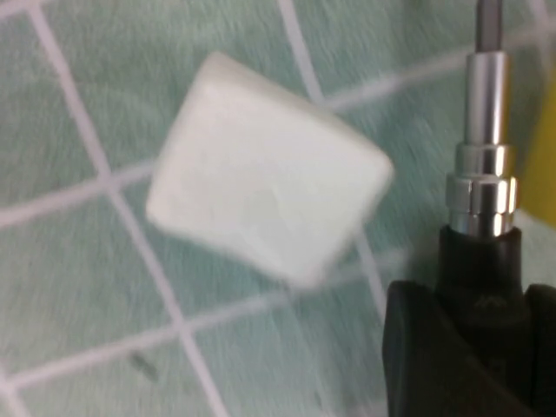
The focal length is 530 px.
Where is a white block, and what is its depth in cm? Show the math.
Position in the image: (263, 178)
Opposite edges: (171, 130), (353, 231)
Apparent size = sqrt((353 - 171)^2 + (231 - 130)^2) = 208 px
Real size ≈ 3.7 cm
Distance = focal length * real size / apparent size = 530 * 3.7 / 208 = 9.4 cm
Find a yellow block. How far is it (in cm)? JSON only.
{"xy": [537, 195], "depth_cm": 11.3}
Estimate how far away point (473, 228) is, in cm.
10.6
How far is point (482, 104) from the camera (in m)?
0.103
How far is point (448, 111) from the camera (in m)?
0.128
